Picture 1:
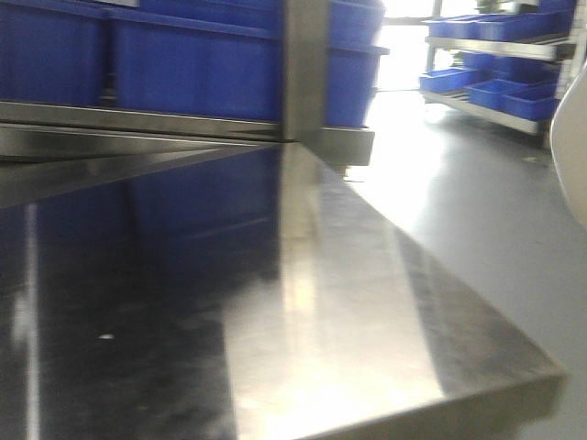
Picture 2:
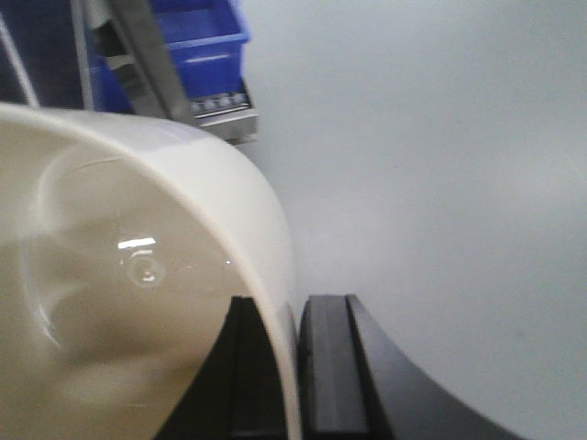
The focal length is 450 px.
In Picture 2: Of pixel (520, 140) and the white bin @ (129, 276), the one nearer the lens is the white bin @ (129, 276).
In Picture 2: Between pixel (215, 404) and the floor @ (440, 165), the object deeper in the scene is the floor @ (440, 165).
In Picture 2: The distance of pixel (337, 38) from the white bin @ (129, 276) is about 1452 mm.
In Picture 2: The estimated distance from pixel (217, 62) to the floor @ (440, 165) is 696 mm.
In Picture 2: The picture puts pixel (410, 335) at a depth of 1098 mm.
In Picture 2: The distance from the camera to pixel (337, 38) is 1496 mm.
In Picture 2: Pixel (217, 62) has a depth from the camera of 1171 mm.
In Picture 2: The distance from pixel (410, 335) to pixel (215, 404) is 1101 mm.
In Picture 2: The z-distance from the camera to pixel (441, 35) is 1610 mm.
